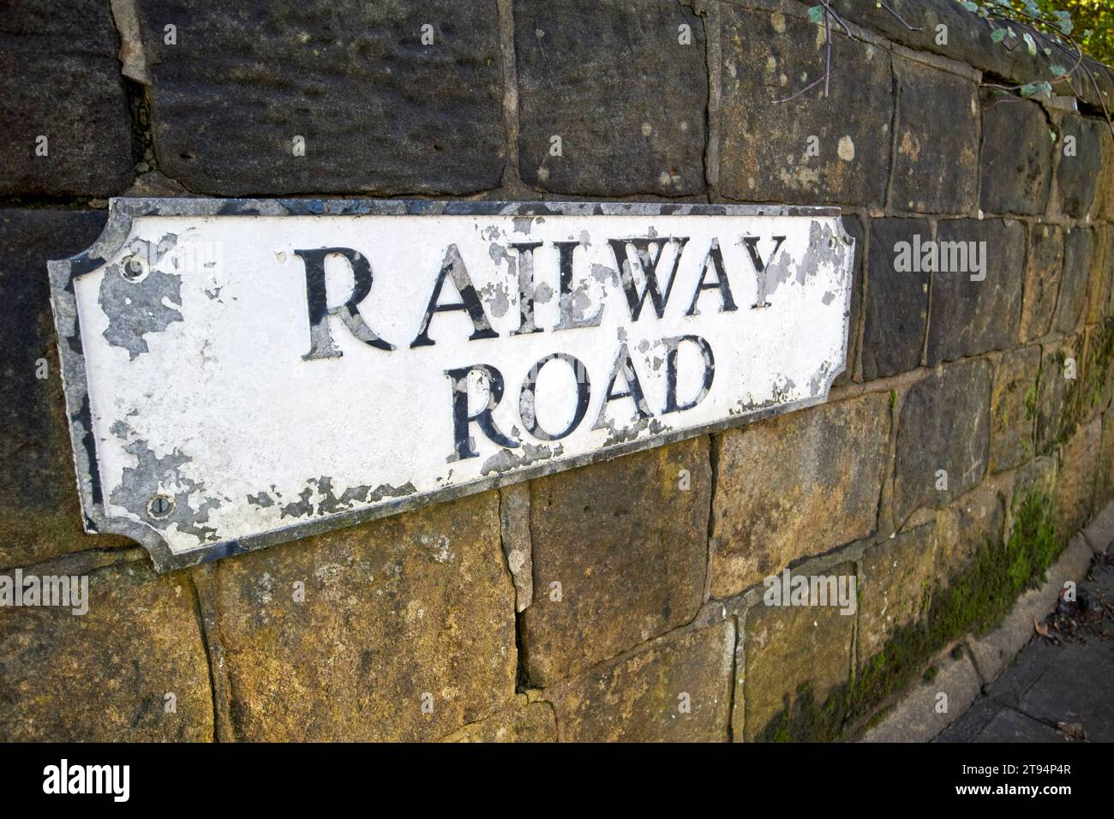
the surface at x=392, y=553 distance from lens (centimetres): 101
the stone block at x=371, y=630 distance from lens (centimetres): 101
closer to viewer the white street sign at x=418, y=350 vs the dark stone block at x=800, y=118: white street sign
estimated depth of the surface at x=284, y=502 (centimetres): 88
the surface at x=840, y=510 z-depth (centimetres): 157
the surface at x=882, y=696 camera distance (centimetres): 180
